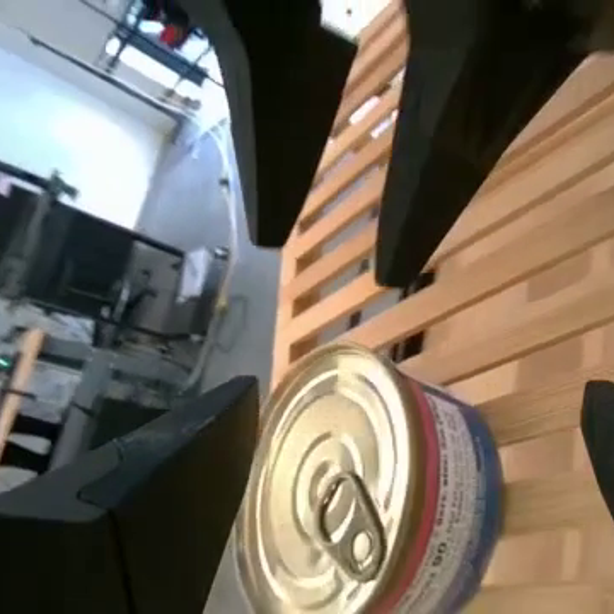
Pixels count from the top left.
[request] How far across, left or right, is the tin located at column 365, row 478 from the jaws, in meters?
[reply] Probably 0.011m to the left.
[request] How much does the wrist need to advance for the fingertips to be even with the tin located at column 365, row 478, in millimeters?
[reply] Still 20mm.
